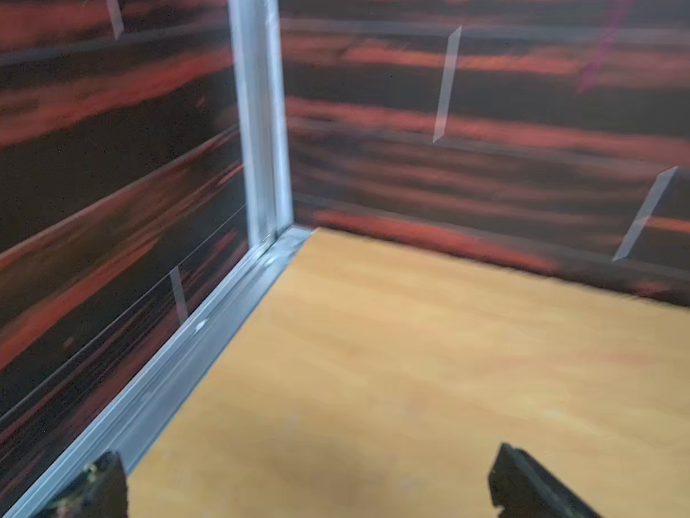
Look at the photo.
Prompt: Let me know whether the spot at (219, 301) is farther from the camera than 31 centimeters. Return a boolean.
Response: true

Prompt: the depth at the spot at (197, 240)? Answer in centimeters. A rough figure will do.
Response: approximately 45 centimeters

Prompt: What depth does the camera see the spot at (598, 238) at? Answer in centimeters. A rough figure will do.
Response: approximately 47 centimeters

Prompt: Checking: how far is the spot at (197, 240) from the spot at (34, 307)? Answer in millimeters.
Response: approximately 189 millimeters

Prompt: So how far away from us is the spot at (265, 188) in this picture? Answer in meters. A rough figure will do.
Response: approximately 0.53 meters

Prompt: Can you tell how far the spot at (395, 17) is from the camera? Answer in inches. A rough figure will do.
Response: approximately 16 inches

